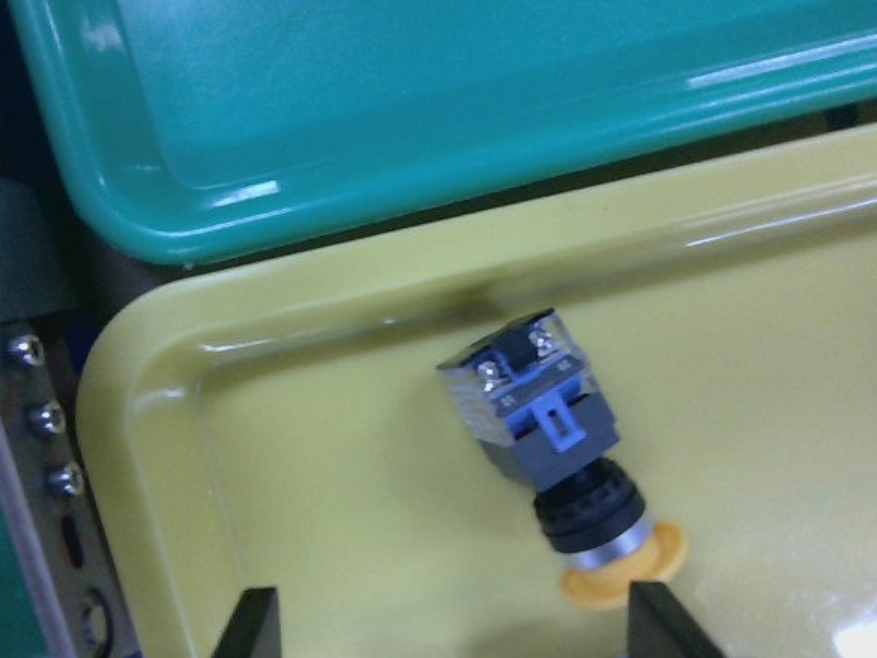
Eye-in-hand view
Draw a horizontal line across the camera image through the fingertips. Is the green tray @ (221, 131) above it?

yes

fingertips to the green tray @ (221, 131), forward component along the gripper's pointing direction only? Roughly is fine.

around 2 inches

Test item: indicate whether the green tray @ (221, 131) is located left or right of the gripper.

left

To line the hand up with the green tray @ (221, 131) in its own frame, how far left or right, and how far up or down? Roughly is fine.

left 2 inches, up 5 inches

